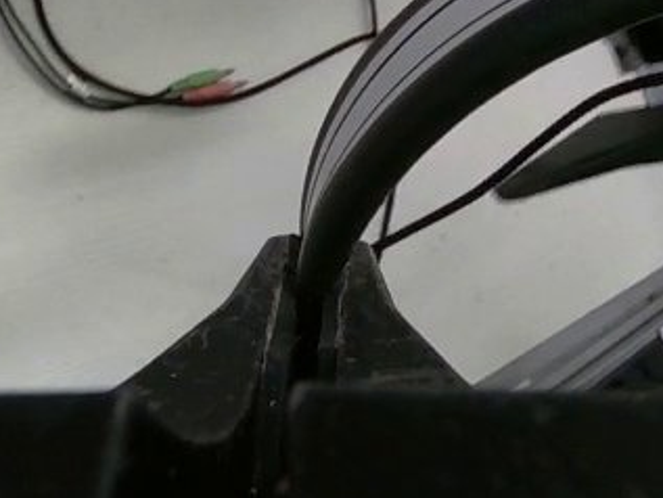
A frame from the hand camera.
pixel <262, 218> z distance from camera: 506 mm
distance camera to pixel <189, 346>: 95 mm
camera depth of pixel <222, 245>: 487 mm
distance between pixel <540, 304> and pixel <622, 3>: 583 mm
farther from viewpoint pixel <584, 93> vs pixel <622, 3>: pixel <584, 93>
